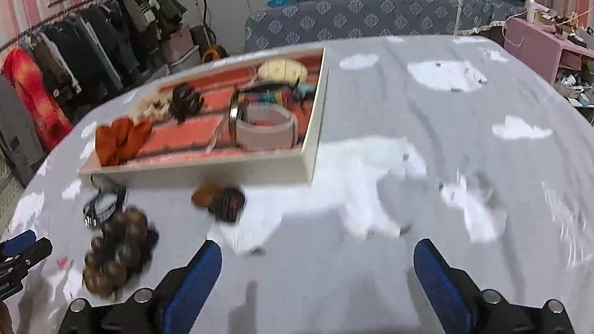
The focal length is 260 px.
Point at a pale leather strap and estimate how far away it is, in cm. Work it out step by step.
Position in the image: (276, 136)
Endpoints: (236, 127), (297, 127)
Size in pixels = 297 - 236 = 61 px
Physical size ≈ 5.6 cm
Depth = focal length * physical size / size in pixels = 260 * 5.6 / 61 = 23.9 cm
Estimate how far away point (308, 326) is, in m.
0.125
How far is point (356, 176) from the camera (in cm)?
19.9
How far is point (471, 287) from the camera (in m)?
0.069
